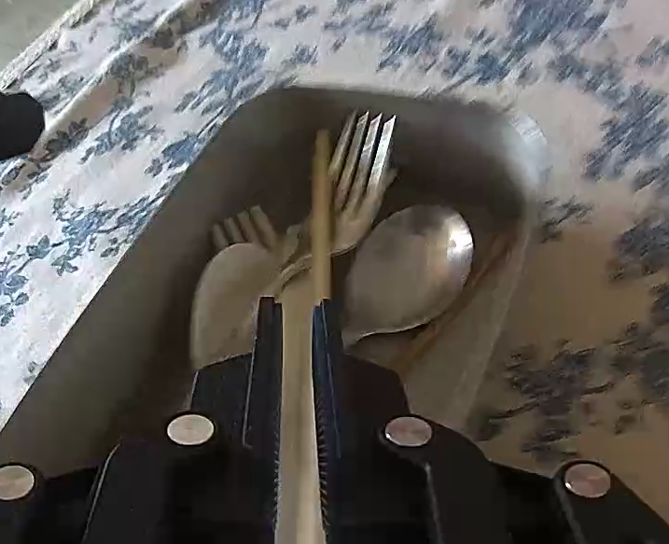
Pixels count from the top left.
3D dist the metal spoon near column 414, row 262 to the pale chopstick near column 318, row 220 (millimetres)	39
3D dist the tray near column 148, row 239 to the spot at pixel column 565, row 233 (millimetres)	158
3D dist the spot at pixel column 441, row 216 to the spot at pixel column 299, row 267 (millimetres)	54
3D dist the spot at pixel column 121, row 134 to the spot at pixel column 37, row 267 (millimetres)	99
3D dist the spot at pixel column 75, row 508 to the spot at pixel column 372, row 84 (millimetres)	267
